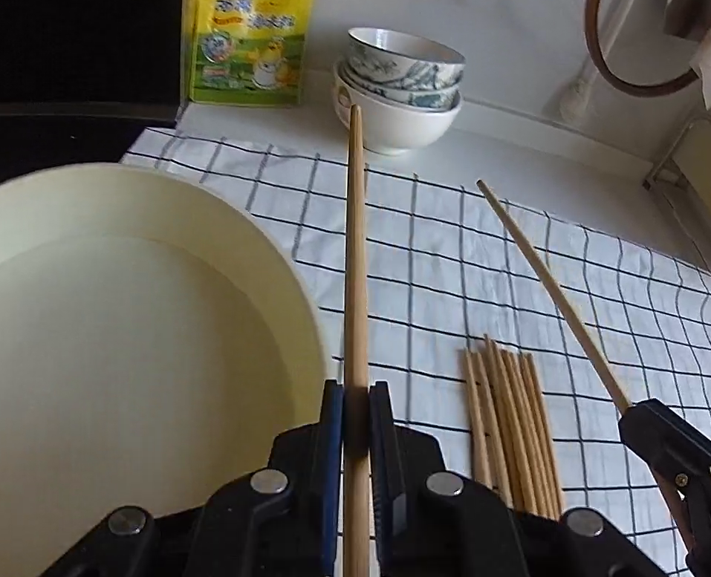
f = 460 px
what depth is the yellow pouch seen at (x=249, y=32) at

16.7 inches.

I'd like the distance from the camera to the point at (x=311, y=301).

8.9 inches.

Is the large cream basin seen at (x=82, y=355) further away from the camera than the checked cloth seen at (x=617, y=303)? (yes/no)

No.

Say how far the yellow pouch seen at (x=249, y=32) is from the point at (x=83, y=54).

7.2 inches.

Tell me the distance from the viewpoint to the point at (x=83, y=54).

14.4 inches.

Work out which of the point at (x=101, y=527) and the point at (x=527, y=139) is closer to the camera.

The point at (x=101, y=527).

Is the point at (x=658, y=311) nearer to the point the photo was taken from than the point at (x=625, y=148)? (yes/no)

Yes.

